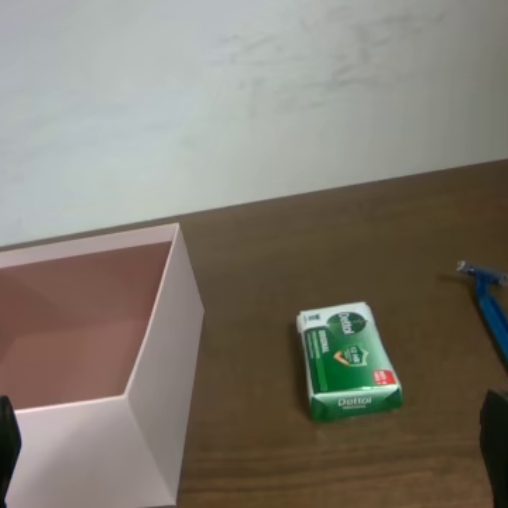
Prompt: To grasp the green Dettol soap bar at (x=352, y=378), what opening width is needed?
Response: The green Dettol soap bar at (x=352, y=378): about 53 millimetres.

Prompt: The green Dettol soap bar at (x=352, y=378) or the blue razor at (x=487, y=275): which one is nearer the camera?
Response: The green Dettol soap bar, by the look of it.

